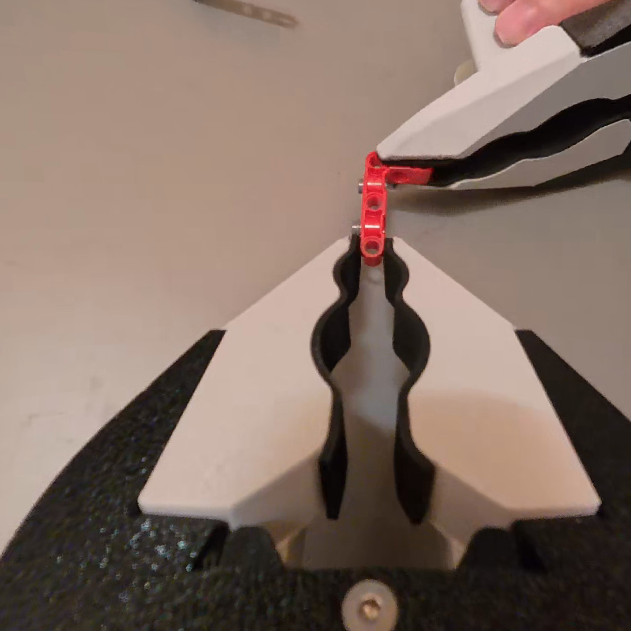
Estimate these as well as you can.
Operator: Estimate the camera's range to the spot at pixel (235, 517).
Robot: 6.7 cm
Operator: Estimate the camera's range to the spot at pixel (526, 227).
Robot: 18.1 cm
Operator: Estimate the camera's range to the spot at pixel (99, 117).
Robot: 17.1 cm
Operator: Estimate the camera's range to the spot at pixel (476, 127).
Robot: 13.7 cm
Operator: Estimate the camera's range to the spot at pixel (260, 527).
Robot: 7.0 cm
